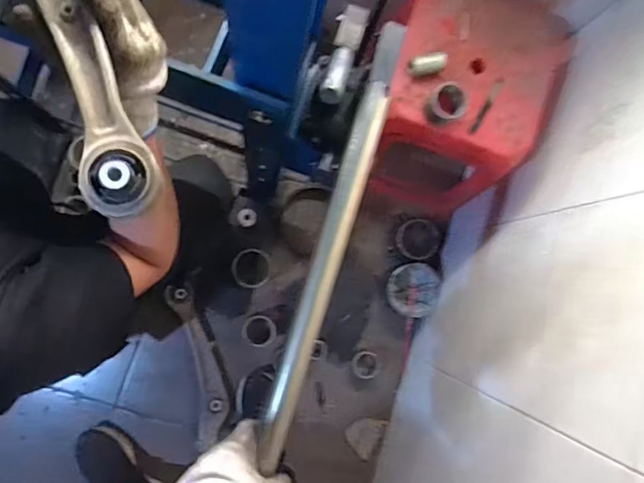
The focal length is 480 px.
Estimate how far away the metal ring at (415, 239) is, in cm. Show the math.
Endpoints: (394, 239), (441, 239)
Real size ~ 11.3 cm
Size in pixels = 441 - 394 = 47 px
Depth = focal length * real size / size in pixels = 480 * 11.3 / 47 = 115.4 cm
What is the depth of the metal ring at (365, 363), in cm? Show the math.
Endpoints: (365, 349), (365, 380)
Real size ~ 7.3 cm
Size in pixels = 380 - 349 = 31 px
Depth = focal length * real size / size in pixels = 480 * 7.3 / 31 = 113.0 cm
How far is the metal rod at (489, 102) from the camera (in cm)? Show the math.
Endpoints: (502, 78), (472, 134)
Real size ~ 10.8 cm
Size in pixels = sqrt((502 - 472)**2 + (134 - 78)**2) = 64 px
Depth = focal length * real size / size in pixels = 480 * 10.8 / 64 = 81.0 cm
